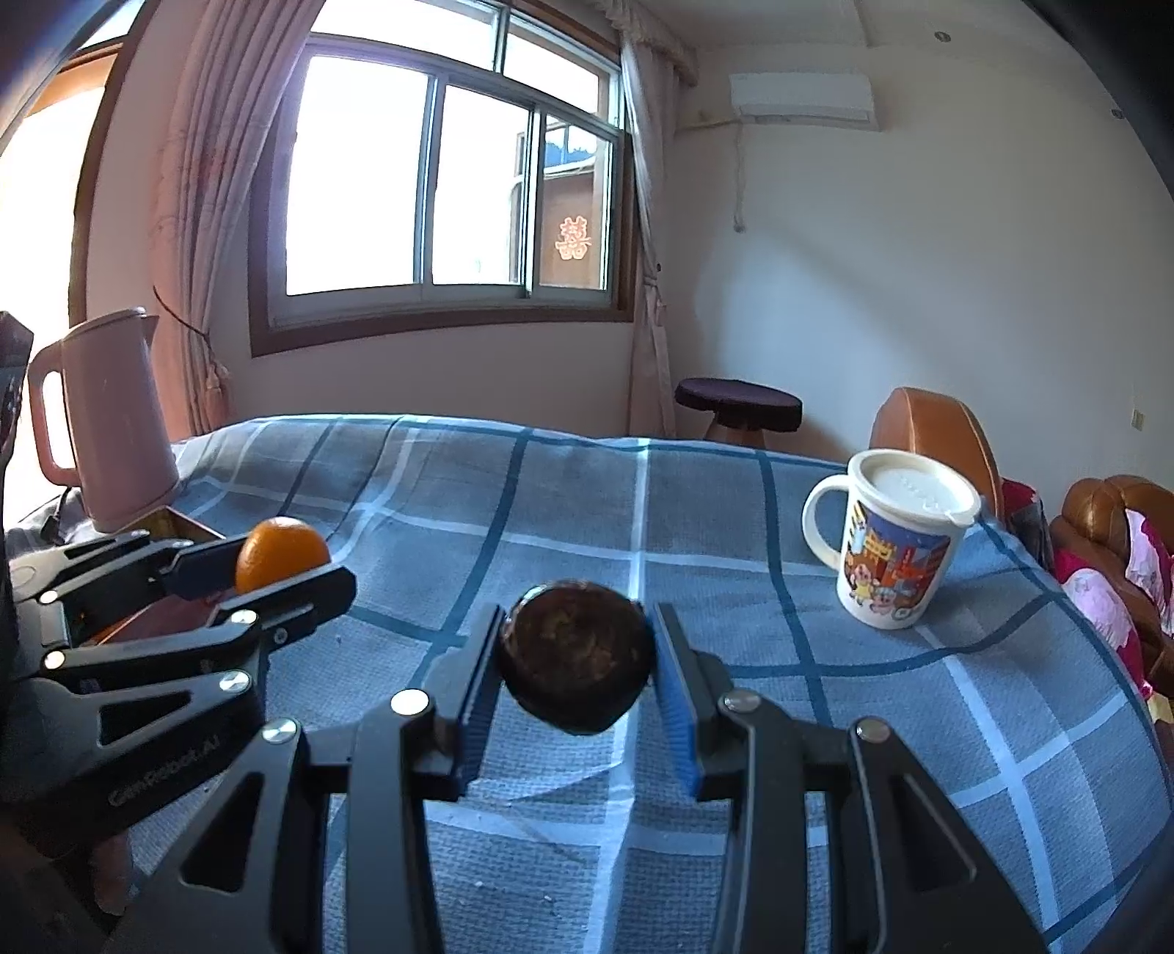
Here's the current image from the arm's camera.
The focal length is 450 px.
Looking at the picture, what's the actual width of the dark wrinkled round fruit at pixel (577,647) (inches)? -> about 1.4 in
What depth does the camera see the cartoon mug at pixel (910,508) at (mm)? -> about 201 mm
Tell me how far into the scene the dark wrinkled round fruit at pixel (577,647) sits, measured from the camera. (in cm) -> about 10.2 cm
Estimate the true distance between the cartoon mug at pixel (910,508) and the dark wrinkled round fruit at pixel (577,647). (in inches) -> about 8.5 in
